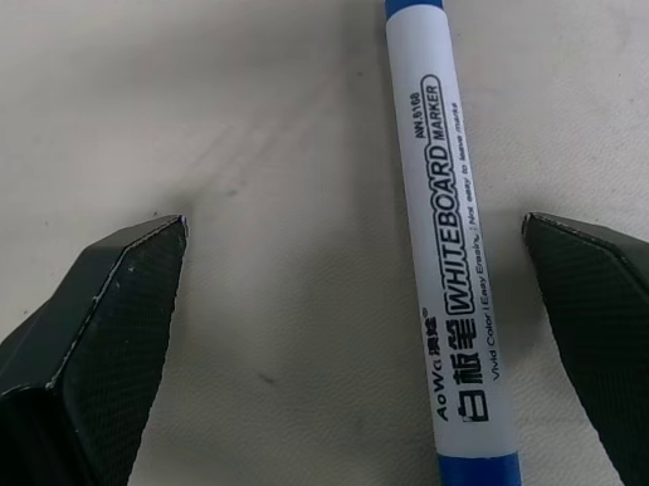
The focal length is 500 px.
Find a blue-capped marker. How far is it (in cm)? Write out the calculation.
Location: (453, 249)
Edges: (411, 242), (481, 231)
Size in the image = sqrt((481 - 411)^2 + (242 - 231)^2) = 71 px
True size ≈ 1.4 cm
Distance from the camera = focal length * true size / size in the image = 500 * 1.4 / 71 = 9.9 cm
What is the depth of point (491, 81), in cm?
11.9
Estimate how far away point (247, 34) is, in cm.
13.0
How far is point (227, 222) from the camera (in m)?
0.111
